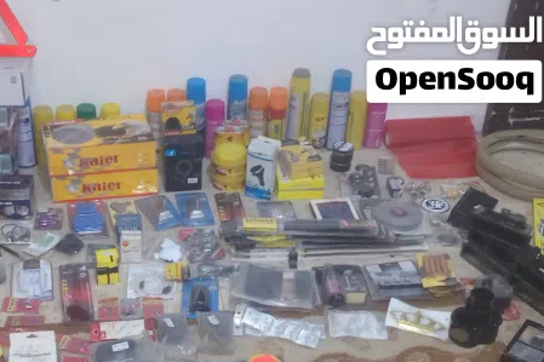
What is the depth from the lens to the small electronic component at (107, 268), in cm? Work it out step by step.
Edges: (106, 247), (108, 284)
Actual size across the line of sight ≈ 10.5 cm
Size in pixels = √((108 - 106)² + (284 - 247)²) = 37 px
Focal length ≈ 900 px
Distance from the camera = focal length × actual size / size in pixels = 900 × 10.5 / 37 = 255.4 cm
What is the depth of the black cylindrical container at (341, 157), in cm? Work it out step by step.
Edges: (342, 141), (342, 173)
Actual size across the line of sight ≈ 10.7 cm
Size in pixels = 173 - 141 = 32 px
Distance from the camera = focal length × actual size / size in pixels = 900 × 10.7 / 32 = 300.9 cm
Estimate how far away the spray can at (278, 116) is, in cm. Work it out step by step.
Edges: (279, 86), (275, 139)
Actual size across the line of sight ≈ 18.5 cm
Size in pixels = √((279 - 275)² + (139 - 86)²) = 53 px
Distance from the camera = focal length × actual size / size in pixels = 900 × 18.5 / 53 = 314.2 cm
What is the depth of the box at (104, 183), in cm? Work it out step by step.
Edges: (51, 190), (158, 181)
Actual size across the line of sight ≈ 35.5 cm
Size in pixels = √((158 - 51)² + (190 - 181)²) = 107 px
Distance from the camera = focal length × actual size / size in pixels = 900 × 35.5 / 107 = 298.6 cm
